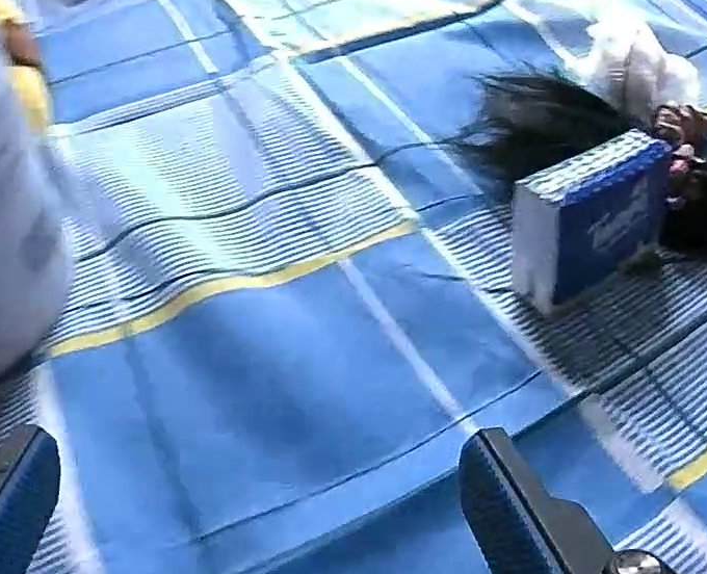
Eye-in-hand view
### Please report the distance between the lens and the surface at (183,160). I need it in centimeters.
30.5

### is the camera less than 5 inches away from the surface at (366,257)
no

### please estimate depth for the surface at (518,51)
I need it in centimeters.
37.9

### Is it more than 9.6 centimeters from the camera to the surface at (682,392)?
yes

